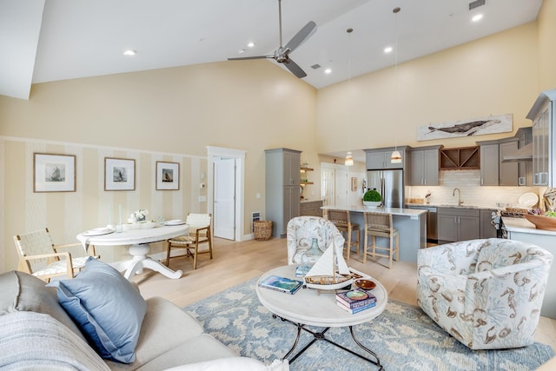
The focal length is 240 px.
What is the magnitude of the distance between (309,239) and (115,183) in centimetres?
312

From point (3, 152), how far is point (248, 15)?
3.45 meters

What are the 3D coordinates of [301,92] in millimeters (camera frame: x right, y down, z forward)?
(710, -2865, 7523)

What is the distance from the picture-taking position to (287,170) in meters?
6.21

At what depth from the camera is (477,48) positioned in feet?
17.8

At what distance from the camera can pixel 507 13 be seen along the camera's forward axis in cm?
459

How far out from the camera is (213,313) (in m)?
2.56

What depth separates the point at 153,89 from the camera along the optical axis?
13.8 feet

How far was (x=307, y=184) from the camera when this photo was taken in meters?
7.62

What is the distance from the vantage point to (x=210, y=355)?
1.28 metres

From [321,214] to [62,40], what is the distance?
727cm

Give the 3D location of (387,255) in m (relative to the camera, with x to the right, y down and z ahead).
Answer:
(2.02, 1.27, 4.48)

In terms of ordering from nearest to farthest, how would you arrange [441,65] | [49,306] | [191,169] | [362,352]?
[49,306] < [362,352] < [191,169] < [441,65]

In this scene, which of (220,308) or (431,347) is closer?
(431,347)

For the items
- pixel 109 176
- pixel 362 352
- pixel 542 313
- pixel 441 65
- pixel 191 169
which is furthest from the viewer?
pixel 441 65

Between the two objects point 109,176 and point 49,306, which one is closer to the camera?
point 49,306

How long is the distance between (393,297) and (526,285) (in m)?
1.33

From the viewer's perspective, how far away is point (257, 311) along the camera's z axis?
2.58 meters

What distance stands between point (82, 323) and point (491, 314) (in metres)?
2.74

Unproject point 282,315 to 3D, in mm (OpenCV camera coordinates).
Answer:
(32, 872, 1633)

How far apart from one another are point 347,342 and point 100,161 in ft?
13.1

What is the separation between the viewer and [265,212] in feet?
21.0
